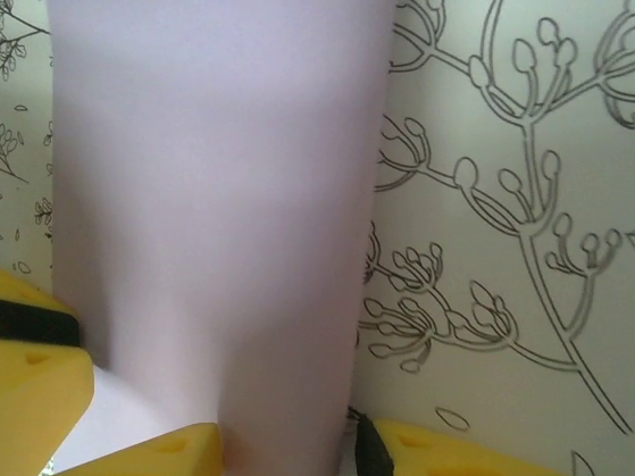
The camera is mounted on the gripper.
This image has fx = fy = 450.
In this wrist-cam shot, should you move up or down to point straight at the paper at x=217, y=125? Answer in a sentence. In image space, the end effector points at the paper at x=217, y=125 after moving up.
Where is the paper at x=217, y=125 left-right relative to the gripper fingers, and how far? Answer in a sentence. Relative to the jaws, the side-to-side position of the paper at x=217, y=125 is 1.6 cm left.
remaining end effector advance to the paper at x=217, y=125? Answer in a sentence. Projected onto the approach axis, the distance from the fingertips to the paper at x=217, y=125 comes to 2.9 cm.
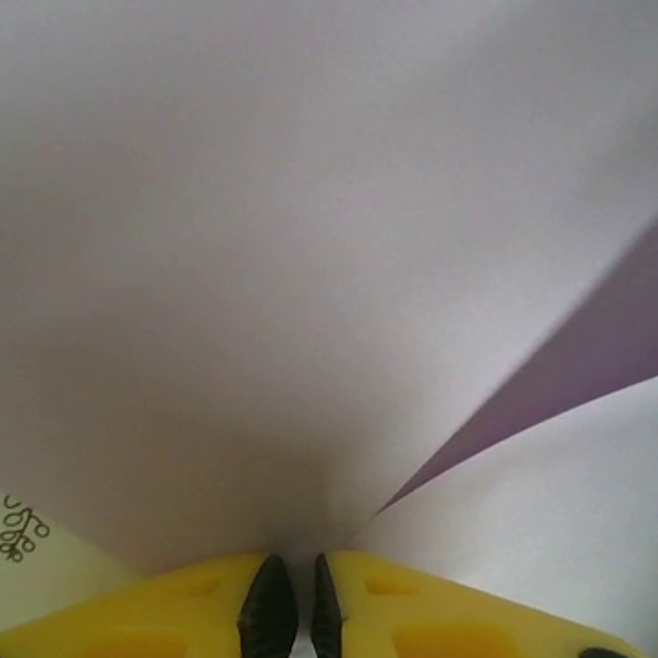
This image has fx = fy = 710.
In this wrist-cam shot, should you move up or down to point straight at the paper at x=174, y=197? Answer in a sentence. In image space, the end effector points at the paper at x=174, y=197 after moving up.
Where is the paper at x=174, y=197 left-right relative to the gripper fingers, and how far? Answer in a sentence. Relative to the jaws, the side-to-side position of the paper at x=174, y=197 is 1.3 cm left.
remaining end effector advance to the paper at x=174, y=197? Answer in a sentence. Projected onto the approach axis, the distance from the fingertips to the paper at x=174, y=197 comes to 0.5 cm.
